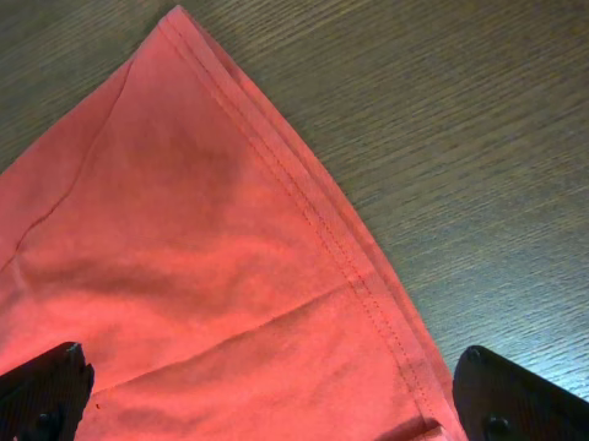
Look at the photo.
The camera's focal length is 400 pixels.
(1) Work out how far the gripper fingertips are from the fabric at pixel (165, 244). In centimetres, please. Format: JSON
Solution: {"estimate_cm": 13.0}
